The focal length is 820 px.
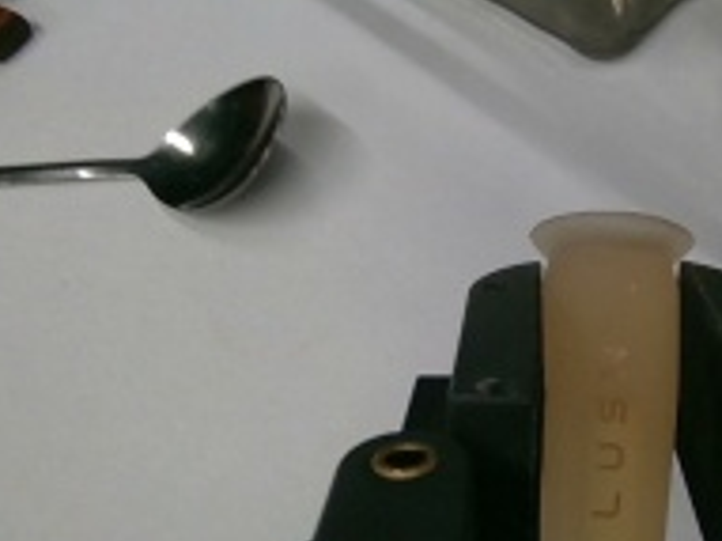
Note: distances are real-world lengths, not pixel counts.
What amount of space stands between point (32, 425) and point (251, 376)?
0.053 metres

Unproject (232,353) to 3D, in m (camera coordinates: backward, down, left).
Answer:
(-0.198, 0.019, 0.028)

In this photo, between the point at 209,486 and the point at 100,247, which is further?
the point at 100,247

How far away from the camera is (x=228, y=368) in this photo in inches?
7.73

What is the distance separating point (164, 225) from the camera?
22.5 cm

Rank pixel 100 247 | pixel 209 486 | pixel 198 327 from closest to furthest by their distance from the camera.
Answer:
1. pixel 209 486
2. pixel 198 327
3. pixel 100 247

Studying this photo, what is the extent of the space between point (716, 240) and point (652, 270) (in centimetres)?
10.0

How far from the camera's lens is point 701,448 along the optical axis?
77 mm

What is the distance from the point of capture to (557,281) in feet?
0.278

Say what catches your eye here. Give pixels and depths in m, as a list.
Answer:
- cream handle [602,421]: 0.078 m

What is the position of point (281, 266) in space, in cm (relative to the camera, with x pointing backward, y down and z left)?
(-20.6, -0.1, 1.8)

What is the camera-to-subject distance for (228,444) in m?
0.186

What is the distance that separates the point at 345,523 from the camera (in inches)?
2.42

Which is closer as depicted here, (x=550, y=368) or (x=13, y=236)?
(x=550, y=368)

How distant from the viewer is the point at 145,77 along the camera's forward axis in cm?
25.6

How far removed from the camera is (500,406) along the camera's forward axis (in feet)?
0.225

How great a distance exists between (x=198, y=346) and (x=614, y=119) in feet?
0.372
